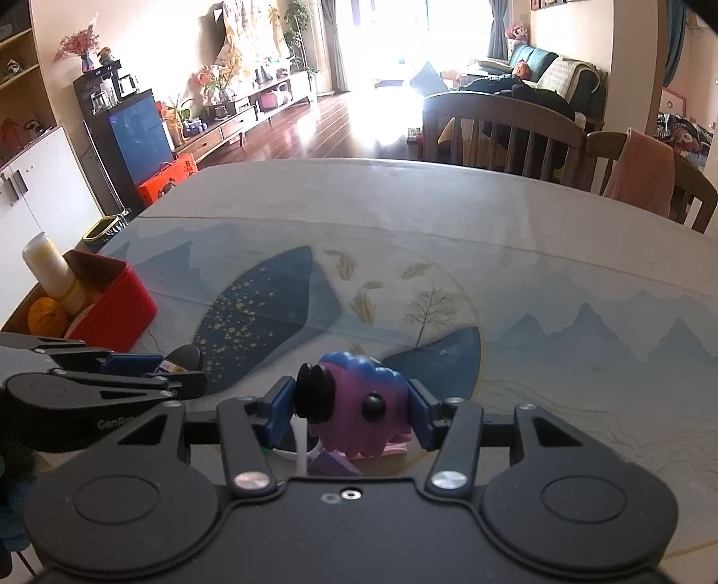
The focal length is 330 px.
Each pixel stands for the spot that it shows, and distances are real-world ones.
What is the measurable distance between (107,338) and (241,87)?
3472 millimetres

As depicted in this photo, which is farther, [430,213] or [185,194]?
[185,194]

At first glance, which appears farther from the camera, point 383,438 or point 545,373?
point 545,373

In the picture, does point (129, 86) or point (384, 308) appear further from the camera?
point (129, 86)

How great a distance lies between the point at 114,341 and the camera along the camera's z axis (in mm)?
259

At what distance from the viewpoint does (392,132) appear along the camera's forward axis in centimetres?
270.9

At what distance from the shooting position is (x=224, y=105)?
2.51 meters

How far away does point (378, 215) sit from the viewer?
38.0cm

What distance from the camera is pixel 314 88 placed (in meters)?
3.79

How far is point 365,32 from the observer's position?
3505 millimetres

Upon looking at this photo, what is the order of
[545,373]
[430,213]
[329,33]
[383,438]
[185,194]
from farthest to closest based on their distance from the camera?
[329,33] > [185,194] > [430,213] > [545,373] > [383,438]

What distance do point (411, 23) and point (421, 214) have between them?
186.01 inches

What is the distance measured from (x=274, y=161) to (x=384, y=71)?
3.06m

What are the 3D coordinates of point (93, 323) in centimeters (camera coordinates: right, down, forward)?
(-23.4, 1.5, 23.3)

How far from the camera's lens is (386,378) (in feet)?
0.42

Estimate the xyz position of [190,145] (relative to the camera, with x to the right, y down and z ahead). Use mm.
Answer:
(-1288, -1275, 2201)

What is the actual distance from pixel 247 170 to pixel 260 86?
11.025ft

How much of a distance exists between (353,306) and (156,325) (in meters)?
0.20

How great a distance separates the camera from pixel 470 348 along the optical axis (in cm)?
24.7

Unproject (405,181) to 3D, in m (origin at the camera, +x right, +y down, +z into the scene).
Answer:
(0.072, -0.172, 0.434)

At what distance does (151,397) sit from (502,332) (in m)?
0.25

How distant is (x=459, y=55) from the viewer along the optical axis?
3.41 m

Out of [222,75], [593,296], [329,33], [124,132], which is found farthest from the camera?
[329,33]
